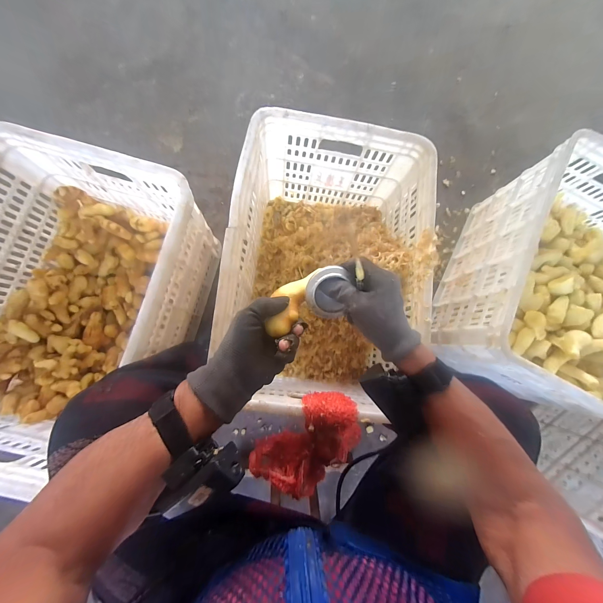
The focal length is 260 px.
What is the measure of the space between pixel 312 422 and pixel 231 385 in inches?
7.71

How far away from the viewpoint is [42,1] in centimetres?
79.3

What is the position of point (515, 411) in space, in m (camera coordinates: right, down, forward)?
(0.263, 0.135, 0.315)

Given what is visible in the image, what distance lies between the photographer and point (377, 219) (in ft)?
2.242

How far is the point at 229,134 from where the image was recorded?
2.510 feet

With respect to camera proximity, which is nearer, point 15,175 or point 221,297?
point 221,297

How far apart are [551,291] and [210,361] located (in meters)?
0.732

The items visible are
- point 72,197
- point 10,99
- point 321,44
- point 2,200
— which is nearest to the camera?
point 2,200

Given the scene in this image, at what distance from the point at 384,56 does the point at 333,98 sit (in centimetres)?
24.9

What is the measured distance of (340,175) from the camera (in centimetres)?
60.5

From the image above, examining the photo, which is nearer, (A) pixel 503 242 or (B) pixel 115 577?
(B) pixel 115 577

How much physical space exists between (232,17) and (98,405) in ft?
3.877

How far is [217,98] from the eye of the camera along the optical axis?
772 millimetres

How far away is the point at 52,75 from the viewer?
29.71 inches

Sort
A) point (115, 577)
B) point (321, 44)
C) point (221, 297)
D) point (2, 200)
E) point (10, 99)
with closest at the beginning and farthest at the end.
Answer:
point (115, 577), point (221, 297), point (2, 200), point (10, 99), point (321, 44)

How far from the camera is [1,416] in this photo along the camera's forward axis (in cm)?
49.7

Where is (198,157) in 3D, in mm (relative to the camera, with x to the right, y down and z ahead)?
(-302, -424, 753)

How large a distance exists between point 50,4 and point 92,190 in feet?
2.572

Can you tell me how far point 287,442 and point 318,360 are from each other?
0.260 m

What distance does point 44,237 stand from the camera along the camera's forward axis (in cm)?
56.0

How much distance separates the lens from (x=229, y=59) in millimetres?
802

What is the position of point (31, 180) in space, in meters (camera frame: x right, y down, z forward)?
(-0.532, -0.238, 0.504)

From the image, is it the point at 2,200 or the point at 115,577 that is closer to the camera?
the point at 115,577
